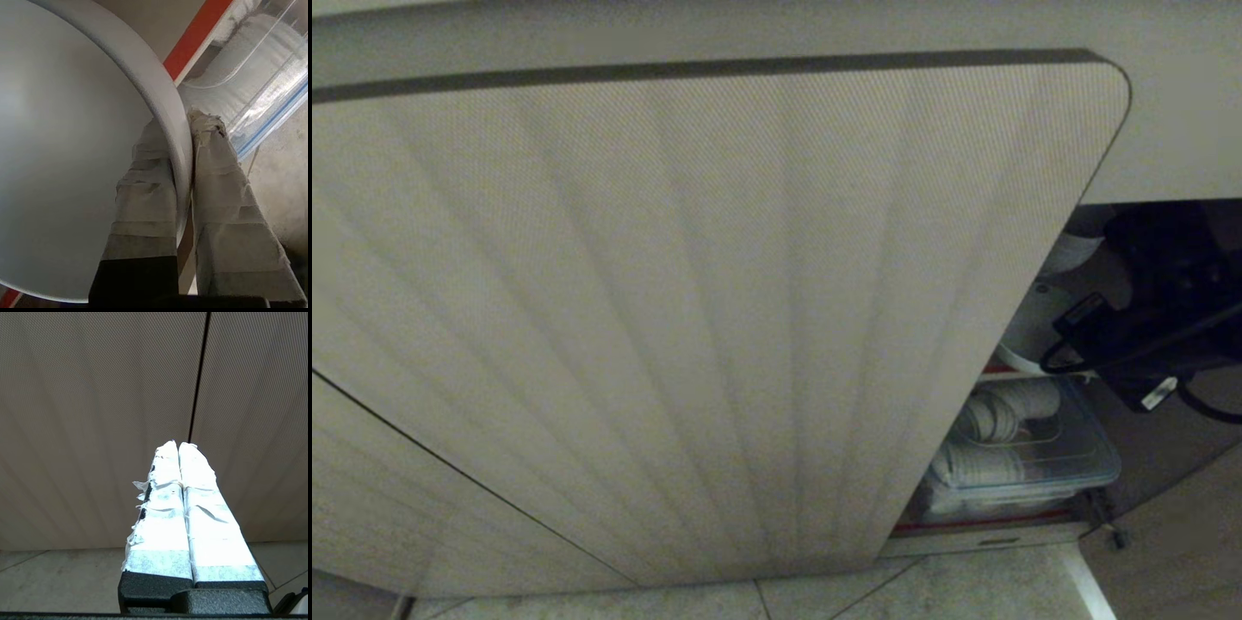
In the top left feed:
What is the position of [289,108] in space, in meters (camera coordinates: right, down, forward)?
(0.129, -0.043, 0.324)

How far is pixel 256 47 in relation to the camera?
317 millimetres

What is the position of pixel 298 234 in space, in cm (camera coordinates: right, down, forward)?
(28.7, 16.0, 68.2)

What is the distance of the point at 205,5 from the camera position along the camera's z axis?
0.138 m

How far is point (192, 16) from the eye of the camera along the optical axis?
140 millimetres

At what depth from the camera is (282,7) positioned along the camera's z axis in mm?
307

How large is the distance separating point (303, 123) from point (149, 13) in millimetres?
534

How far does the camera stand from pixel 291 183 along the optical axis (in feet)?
2.139

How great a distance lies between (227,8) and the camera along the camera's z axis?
0.450 feet

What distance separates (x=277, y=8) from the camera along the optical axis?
310mm

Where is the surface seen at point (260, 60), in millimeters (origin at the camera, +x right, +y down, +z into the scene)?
(100, -87, 318)

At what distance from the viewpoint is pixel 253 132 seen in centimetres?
34.1

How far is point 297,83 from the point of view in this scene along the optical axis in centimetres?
30.8
